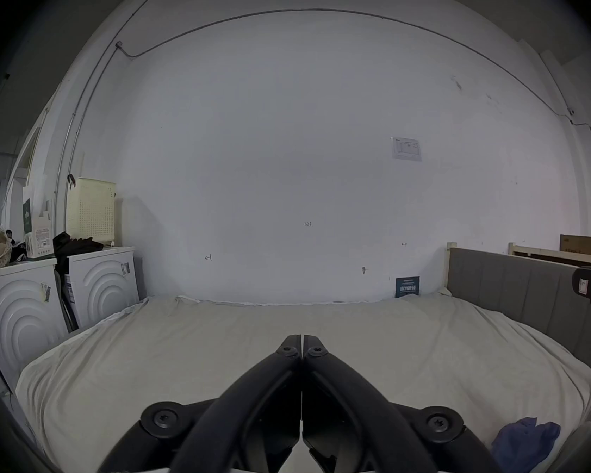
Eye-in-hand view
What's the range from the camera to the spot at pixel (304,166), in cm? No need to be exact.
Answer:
Approximately 118 centimetres
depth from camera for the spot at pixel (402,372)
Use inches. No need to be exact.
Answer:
Approximately 17 inches
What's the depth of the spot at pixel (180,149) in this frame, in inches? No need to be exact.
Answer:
Approximately 48 inches
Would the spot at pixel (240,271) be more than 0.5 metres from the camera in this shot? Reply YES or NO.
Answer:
YES
